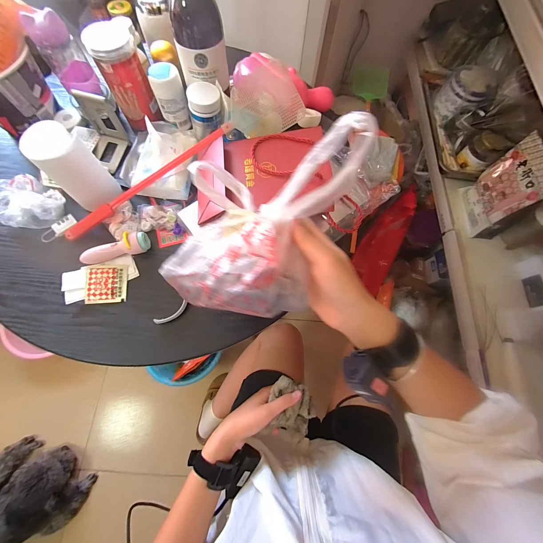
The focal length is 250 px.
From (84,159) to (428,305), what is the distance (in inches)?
40.62

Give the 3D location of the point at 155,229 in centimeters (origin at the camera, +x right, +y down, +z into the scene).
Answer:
(-21.2, -7.7, 46.4)

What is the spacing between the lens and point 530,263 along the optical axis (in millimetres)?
668

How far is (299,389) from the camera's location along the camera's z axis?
16.19 inches

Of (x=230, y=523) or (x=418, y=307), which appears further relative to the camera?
(x=418, y=307)

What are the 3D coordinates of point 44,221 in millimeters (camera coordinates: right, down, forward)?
(-407, -90, 456)

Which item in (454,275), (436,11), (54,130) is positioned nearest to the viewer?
(54,130)

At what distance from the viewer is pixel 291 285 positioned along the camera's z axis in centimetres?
26.3

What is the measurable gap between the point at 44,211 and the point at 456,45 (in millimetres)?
1344

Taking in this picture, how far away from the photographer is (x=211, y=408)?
0.835 meters

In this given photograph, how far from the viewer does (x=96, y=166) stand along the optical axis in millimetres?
421

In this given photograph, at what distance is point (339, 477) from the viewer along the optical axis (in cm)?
37.5

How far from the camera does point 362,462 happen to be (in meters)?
0.375

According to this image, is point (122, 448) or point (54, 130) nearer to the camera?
point (54, 130)

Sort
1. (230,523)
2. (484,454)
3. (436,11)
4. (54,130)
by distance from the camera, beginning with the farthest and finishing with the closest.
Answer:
(436,11)
(54,130)
(230,523)
(484,454)

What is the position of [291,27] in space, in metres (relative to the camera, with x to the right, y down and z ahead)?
(0.053, -0.651, 0.678)

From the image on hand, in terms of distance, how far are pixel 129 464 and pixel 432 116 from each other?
64.10 inches

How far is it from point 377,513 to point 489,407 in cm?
17.8

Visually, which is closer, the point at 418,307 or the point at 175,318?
the point at 175,318

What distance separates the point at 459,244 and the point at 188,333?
29.26 inches

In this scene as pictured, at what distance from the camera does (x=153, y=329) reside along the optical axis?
41.1cm

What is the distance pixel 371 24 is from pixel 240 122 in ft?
3.850

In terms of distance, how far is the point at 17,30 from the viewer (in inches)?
18.13
